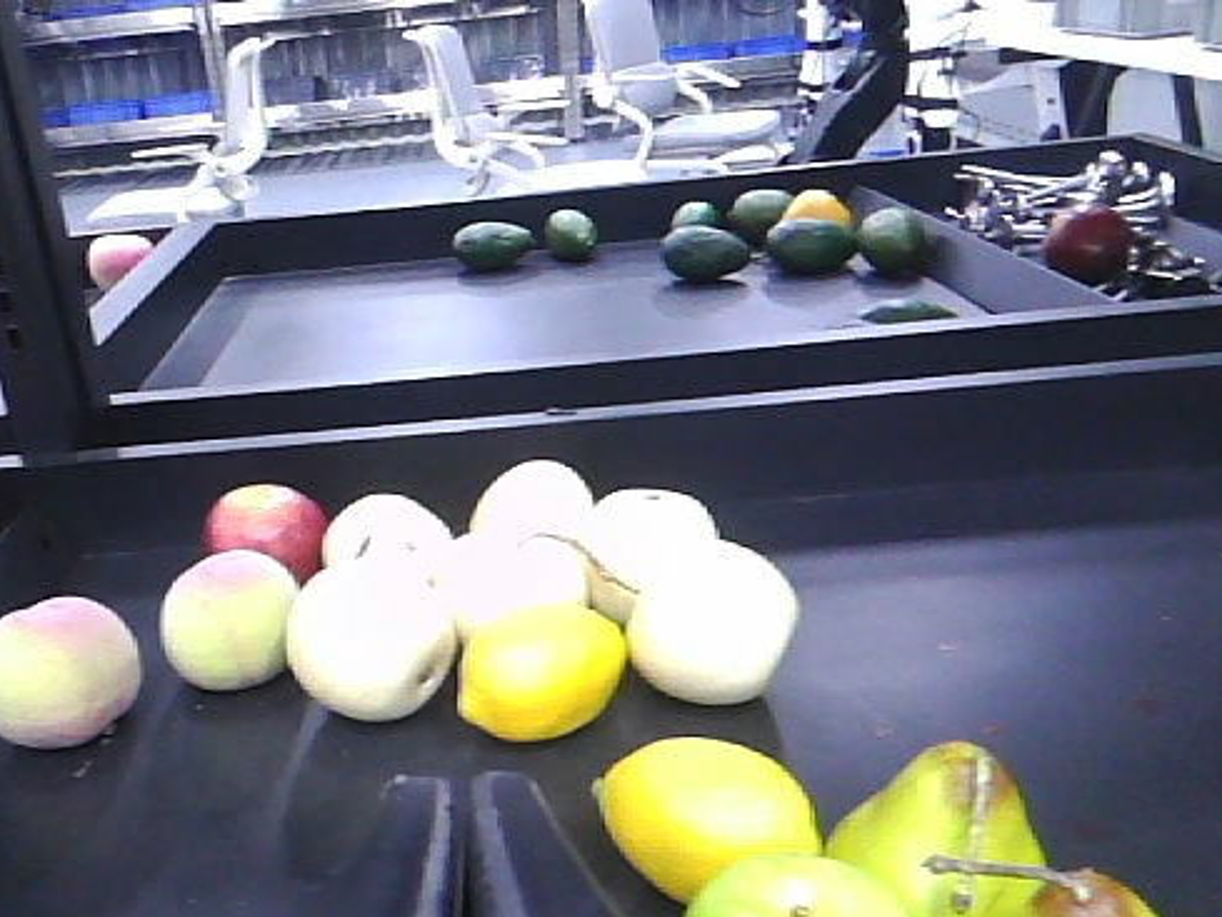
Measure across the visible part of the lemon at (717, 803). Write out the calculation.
Actual size ≈ 7.4 cm
Edge pixels: (615, 843), (792, 775)
Size in pixels = √((792 − 615)² + (843 − 775)²) = 190 px
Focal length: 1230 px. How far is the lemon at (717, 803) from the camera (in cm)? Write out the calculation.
Distance = focal length × actual size ÷ size in pixels = 1230 × 7.4 ÷ 190 = 47.9 cm
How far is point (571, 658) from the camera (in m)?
0.59
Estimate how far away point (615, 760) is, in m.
0.59
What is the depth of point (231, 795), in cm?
60.1
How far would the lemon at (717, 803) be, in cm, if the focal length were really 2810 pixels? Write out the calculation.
Distance = focal length × actual size ÷ size in pixels = 2810 × 7.4 ÷ 190 = 109.4 cm
